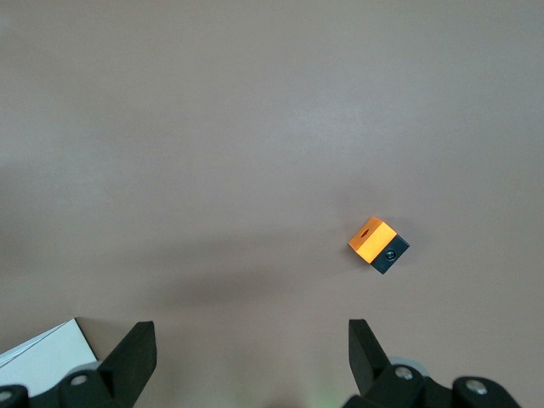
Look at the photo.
> Range to the surface at (x=440, y=183)? [millimetres] Digits only.
629
> distance camera the surface at (x=155, y=49)
[millimetres] Digits only.
620
> Estimate the distance that separates the surface at (x=308, y=349) and the surface at (x=259, y=127). [millimetres] Digits only.
460
